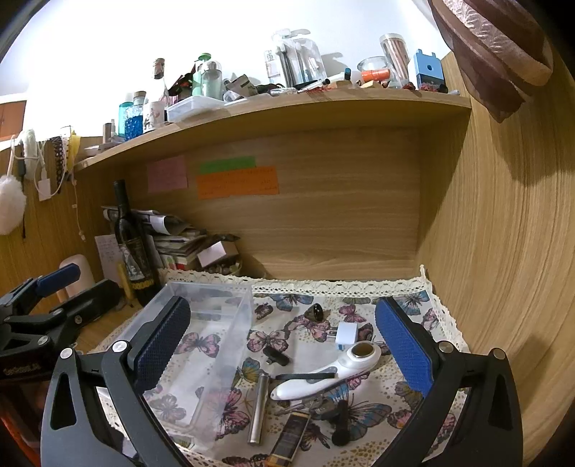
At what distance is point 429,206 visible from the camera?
363 mm

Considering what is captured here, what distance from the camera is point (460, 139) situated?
0.217m

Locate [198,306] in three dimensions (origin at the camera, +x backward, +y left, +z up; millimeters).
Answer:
(-399, 166, -134)

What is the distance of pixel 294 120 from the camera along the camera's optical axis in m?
0.313

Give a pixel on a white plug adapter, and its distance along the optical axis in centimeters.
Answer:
(346,332), 28.9 centimeters

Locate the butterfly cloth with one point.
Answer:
(406, 309)

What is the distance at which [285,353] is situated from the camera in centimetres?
29.9

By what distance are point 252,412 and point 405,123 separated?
505 millimetres

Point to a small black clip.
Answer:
(276, 356)

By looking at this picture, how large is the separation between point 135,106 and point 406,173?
1.878 ft

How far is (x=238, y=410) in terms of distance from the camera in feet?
0.658

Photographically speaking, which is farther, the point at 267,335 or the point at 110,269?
the point at 110,269

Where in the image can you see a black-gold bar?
(291,437)

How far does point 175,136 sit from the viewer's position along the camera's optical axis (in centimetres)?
28.9

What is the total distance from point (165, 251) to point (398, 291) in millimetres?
507

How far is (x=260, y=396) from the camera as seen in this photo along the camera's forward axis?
212mm

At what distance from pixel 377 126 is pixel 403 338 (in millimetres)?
414

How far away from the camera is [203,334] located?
1.114 feet

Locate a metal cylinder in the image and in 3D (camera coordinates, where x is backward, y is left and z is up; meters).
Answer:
(260, 408), at (-0.196, 0.026, -0.194)

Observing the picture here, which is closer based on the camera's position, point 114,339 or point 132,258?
point 114,339

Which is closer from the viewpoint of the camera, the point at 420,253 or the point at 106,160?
the point at 106,160

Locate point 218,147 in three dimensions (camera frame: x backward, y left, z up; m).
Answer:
(-0.473, 0.151, 0.211)
